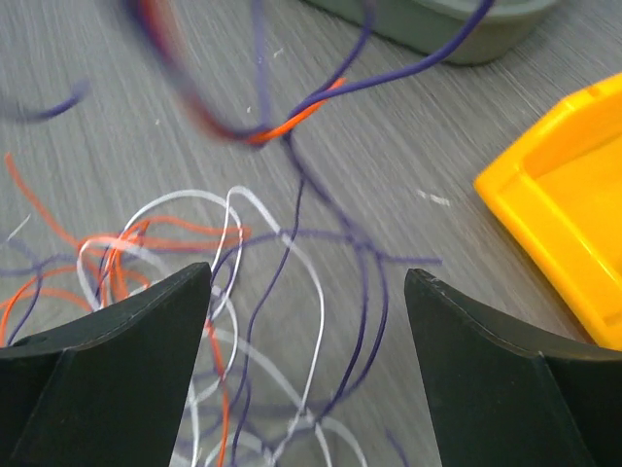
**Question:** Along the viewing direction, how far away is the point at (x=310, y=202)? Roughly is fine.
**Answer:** 10 inches.

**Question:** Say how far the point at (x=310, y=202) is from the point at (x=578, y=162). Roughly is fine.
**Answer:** 8 inches.

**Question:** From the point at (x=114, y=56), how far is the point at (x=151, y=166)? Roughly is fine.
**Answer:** 5 inches.

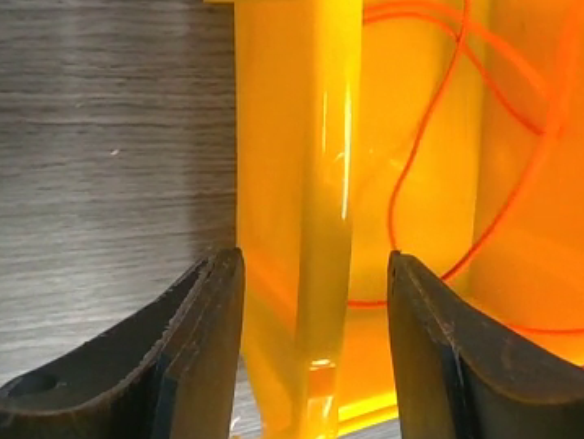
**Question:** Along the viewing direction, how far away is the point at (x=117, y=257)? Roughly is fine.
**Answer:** 8 inches.

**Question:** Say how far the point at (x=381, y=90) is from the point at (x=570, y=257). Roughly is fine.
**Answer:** 3 inches.

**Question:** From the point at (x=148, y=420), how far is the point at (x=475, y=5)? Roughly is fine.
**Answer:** 8 inches.

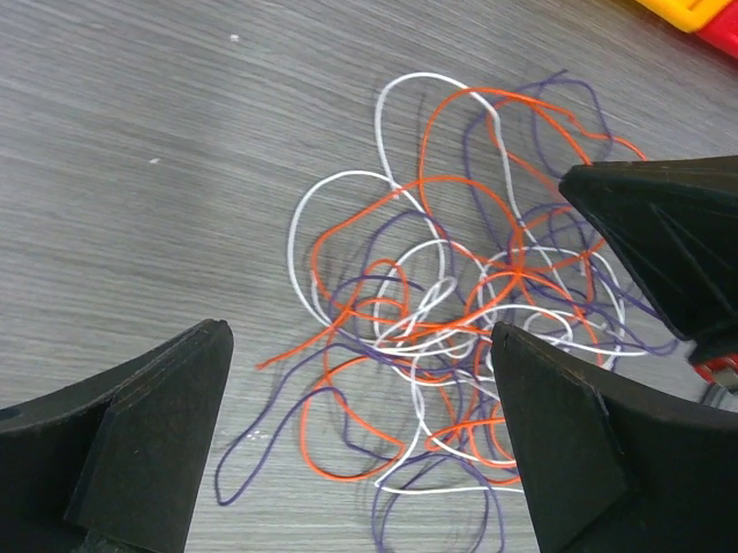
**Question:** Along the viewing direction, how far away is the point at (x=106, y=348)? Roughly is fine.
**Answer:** 9 inches.

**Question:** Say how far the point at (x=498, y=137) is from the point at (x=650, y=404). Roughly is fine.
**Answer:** 9 inches.

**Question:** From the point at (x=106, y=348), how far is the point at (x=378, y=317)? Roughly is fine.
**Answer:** 6 inches.

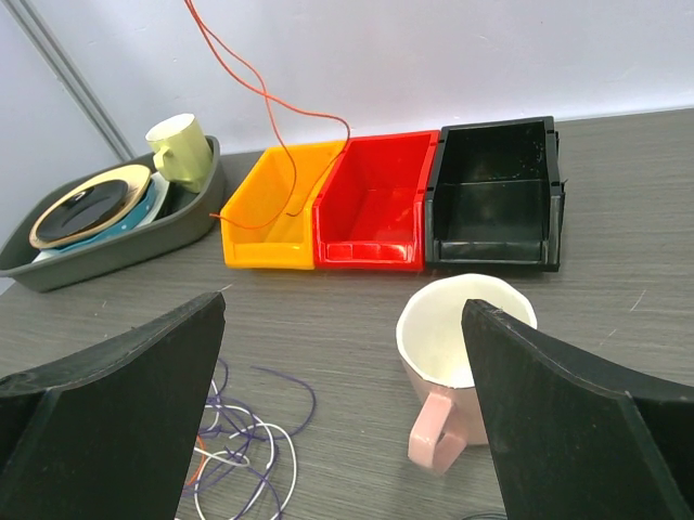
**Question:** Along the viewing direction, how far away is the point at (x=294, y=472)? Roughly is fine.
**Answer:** 13 inches.

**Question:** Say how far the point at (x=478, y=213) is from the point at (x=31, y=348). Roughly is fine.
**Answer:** 23 inches.

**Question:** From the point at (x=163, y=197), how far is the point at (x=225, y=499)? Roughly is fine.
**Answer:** 19 inches.

